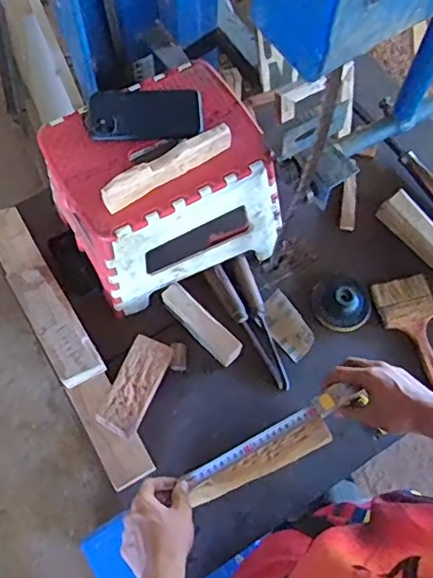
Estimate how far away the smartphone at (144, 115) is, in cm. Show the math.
Edges: (86, 116), (202, 114)
Physical size across the view ≈ 16.0 cm
Size in the image = √((202 - 86)² + (116 - 114)²) = 116 px
Focal length ≈ 570 px
Depth = focal length × physical size / size in the image = 570 × 16.0 / 116 = 78.6 cm
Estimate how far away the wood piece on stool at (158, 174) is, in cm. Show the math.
Edges: (102, 202), (230, 129)
Physical size across the view ≈ 18.8 cm
Size in the image = √((230 - 102)² + (202 - 129)²) = 147 px
Depth = focal length × physical size / size in the image = 570 × 18.8 / 147 = 72.9 cm
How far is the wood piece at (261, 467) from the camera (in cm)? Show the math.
Edges: (190, 504), (328, 427)
Physical size across the view ≈ 20.7 cm
Size in the image = √((328 - 190)² + (504 - 427)²) = 158 px
Depth = focal length × physical size / size in the image = 570 × 20.7 / 158 = 74.7 cm
